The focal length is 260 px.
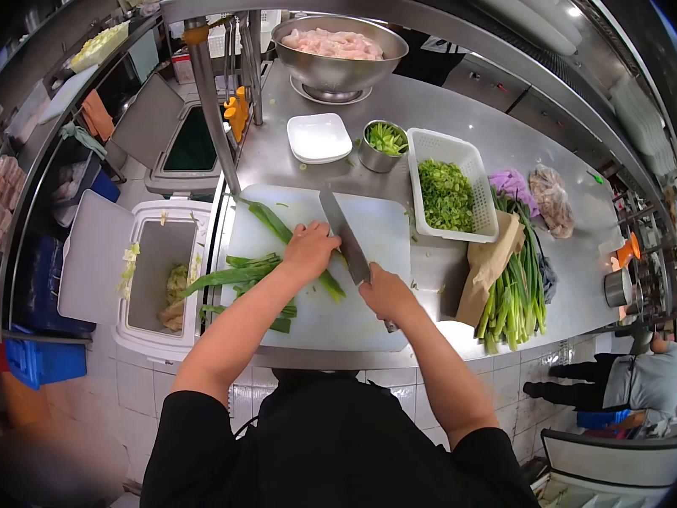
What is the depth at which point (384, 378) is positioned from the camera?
1.40 m

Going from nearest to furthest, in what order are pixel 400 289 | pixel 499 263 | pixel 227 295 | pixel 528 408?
1. pixel 400 289
2. pixel 227 295
3. pixel 499 263
4. pixel 528 408

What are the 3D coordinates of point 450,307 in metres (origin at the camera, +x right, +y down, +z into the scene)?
(0.282, 0.135, 0.602)

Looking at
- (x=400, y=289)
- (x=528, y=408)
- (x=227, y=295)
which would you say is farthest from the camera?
(x=528, y=408)

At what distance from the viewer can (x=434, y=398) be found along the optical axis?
347 mm

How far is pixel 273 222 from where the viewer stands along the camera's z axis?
52.4 centimetres

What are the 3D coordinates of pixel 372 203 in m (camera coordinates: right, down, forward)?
(0.079, -0.117, 0.596)

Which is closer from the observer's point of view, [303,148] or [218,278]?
[218,278]

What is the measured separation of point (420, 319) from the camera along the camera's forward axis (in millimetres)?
375

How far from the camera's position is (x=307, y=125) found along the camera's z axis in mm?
592

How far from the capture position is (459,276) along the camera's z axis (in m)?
0.63

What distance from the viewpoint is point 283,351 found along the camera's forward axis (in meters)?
0.55

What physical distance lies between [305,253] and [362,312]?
0.17 meters

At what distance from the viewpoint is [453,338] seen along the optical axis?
1.917 ft

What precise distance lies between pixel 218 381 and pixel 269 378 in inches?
43.91

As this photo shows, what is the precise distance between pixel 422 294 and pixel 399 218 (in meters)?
0.19

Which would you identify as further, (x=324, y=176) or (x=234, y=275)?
(x=324, y=176)

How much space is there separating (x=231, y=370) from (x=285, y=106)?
736mm

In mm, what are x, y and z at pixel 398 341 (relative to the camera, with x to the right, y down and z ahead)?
(126, 183, 515)

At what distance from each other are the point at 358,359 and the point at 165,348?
21.09 inches

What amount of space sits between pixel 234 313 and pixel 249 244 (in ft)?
0.69

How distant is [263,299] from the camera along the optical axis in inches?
14.96

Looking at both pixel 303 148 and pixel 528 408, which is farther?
pixel 528 408
